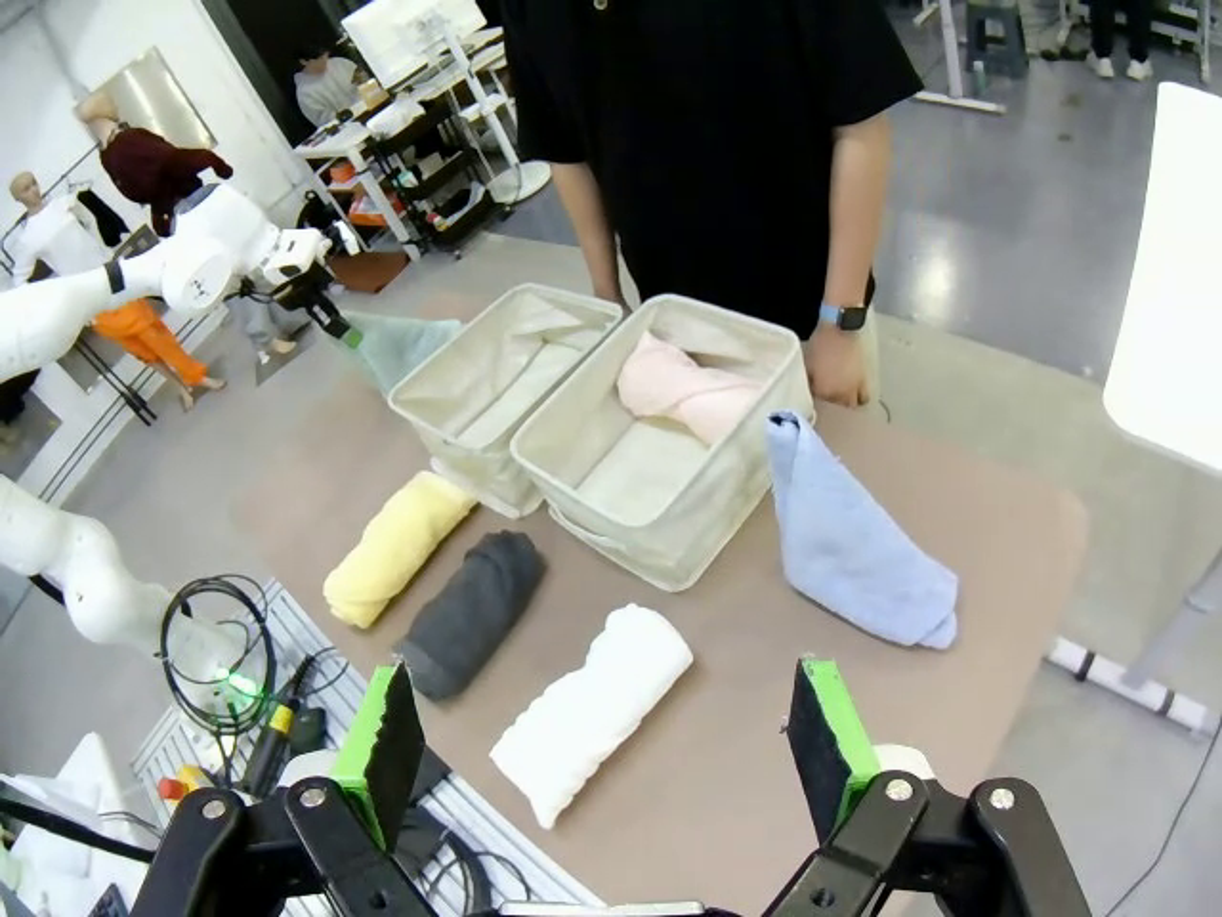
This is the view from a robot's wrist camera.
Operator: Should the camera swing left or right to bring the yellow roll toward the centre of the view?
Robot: left
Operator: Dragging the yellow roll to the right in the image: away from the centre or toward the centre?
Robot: toward the centre
